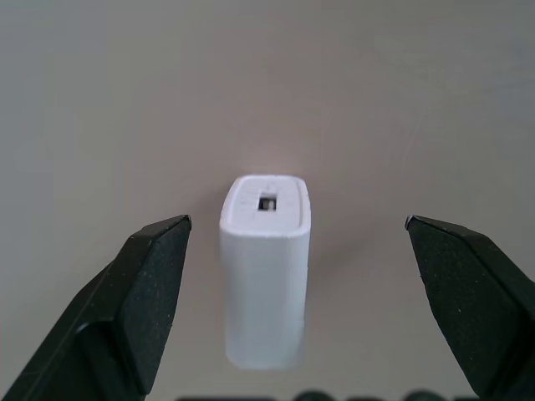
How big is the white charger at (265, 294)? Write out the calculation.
True size ~ 6.4 cm
Endpoints: (265, 175), (265, 369)
Apparent size = 369 - 175 = 194 px
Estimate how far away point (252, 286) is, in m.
0.091
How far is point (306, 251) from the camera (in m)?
0.092
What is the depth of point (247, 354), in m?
0.098
